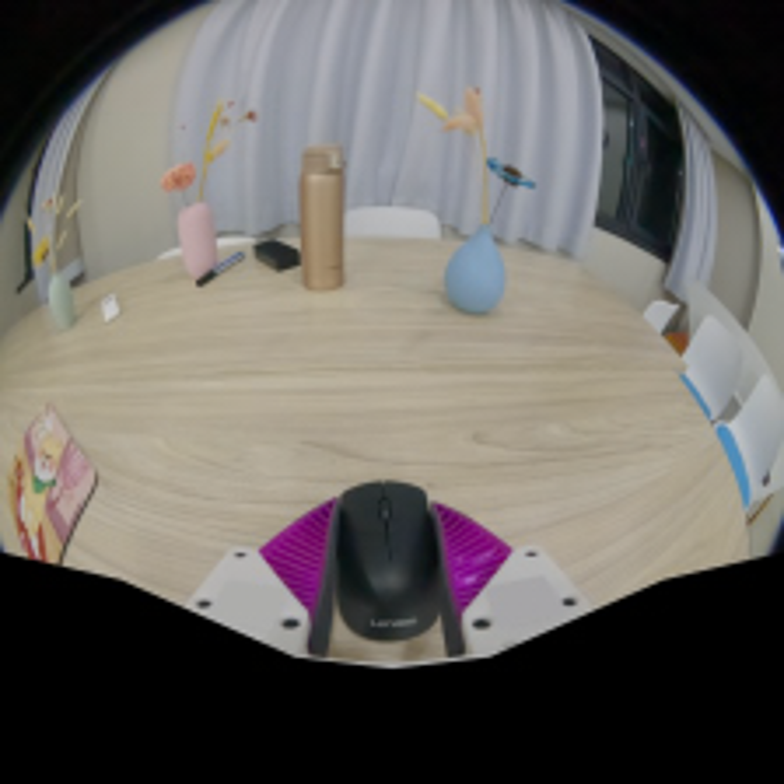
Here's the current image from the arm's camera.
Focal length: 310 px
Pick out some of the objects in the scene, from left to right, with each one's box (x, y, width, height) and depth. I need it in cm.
1. pink vase: [178, 203, 39, 77], 38.0 cm
2. small white object: [186, 546, 126, 112], 7.0 cm
3. small black box: [256, 242, 45, 31], 47.1 cm
4. gold bottle: [301, 144, 42, 146], 30.4 cm
5. white chair: [343, 206, 98, 32], 93.3 cm
6. blue vase: [444, 224, 60, 91], 36.7 cm
7. small white object: [462, 546, 130, 112], 6.9 cm

